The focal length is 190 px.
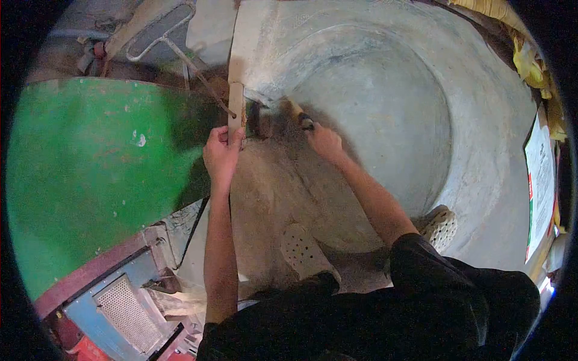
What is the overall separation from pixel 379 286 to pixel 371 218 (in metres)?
0.340

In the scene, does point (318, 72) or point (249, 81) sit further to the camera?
point (318, 72)

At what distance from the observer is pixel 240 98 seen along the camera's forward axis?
0.412 metres

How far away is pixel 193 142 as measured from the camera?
21.77 inches

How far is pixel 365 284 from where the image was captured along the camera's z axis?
0.537 m

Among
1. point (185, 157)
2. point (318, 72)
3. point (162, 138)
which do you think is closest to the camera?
point (162, 138)

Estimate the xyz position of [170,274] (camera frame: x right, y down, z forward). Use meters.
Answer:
(-0.699, 0.521, 0.815)

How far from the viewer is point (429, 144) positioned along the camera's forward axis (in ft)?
1.440

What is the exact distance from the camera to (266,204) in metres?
0.548

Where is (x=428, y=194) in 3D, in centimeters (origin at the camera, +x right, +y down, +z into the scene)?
(42.8, 2.9, 45.4)

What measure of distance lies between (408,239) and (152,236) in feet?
3.418

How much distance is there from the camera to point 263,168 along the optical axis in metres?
0.539

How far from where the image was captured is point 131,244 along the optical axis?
640mm

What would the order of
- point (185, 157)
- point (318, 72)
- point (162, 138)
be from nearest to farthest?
point (162, 138), point (185, 157), point (318, 72)

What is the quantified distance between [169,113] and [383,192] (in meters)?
0.626

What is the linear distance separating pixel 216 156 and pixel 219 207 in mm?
108

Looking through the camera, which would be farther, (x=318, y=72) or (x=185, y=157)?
(x=318, y=72)

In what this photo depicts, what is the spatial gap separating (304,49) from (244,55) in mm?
186

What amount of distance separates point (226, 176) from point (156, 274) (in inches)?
34.07

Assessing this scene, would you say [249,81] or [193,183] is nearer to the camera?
[249,81]

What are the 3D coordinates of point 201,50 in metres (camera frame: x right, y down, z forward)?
(-0.340, -0.517, 0.511)

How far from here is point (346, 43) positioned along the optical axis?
451 mm

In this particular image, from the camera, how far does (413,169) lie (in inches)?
19.52
